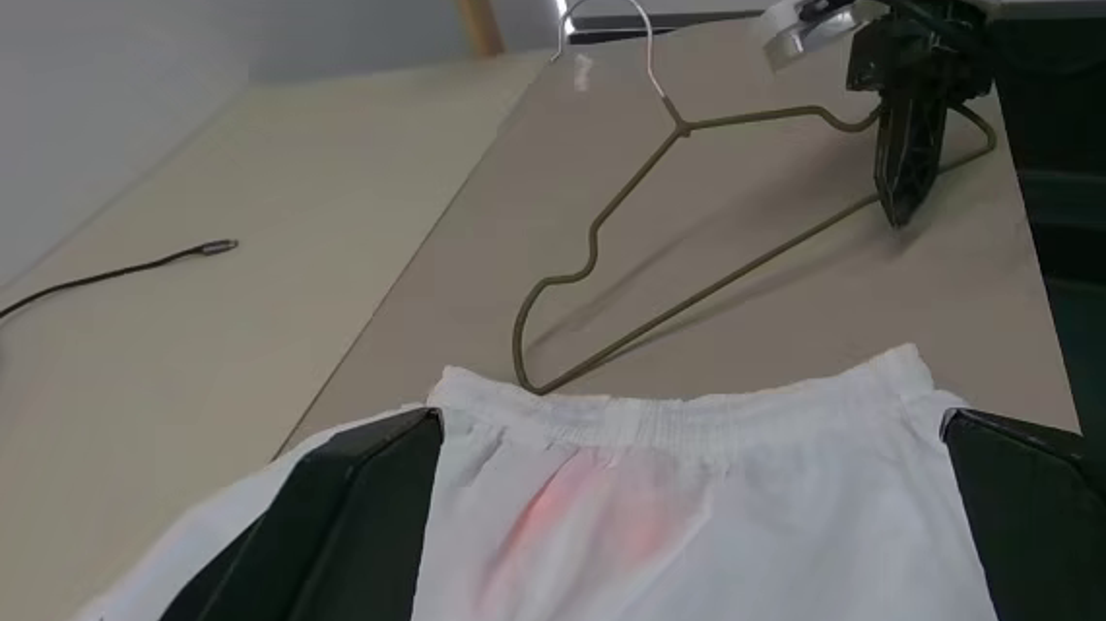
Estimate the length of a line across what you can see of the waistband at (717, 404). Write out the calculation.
Actual size ≈ 21.1 cm
Endpoints: (475, 417), (920, 394)
Apparent size = √((920 − 475)² + (417 − 394)²) = 446 px
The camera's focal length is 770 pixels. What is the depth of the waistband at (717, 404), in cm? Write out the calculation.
Distance = focal length × actual size / apparent size = 770 × 21.1 / 446 = 36.4 cm
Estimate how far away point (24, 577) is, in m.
0.396
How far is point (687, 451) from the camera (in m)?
0.339
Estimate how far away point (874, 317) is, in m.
0.385
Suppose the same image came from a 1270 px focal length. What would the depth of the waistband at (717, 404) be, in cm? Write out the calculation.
Distance = focal length × actual size / apparent size = 1270 × 21.1 / 446 = 60.1 cm
